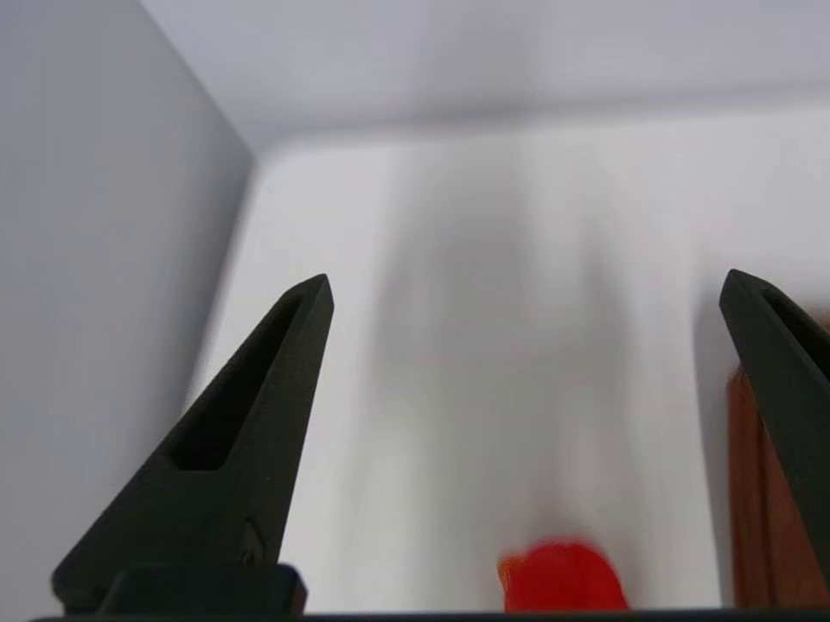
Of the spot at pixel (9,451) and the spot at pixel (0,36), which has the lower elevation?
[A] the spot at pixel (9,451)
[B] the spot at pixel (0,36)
A
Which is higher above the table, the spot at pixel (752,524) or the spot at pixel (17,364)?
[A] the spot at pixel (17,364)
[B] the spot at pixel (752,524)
A
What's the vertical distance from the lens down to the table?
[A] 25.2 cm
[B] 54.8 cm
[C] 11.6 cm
A
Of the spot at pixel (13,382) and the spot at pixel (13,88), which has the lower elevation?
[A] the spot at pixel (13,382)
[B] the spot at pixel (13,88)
A
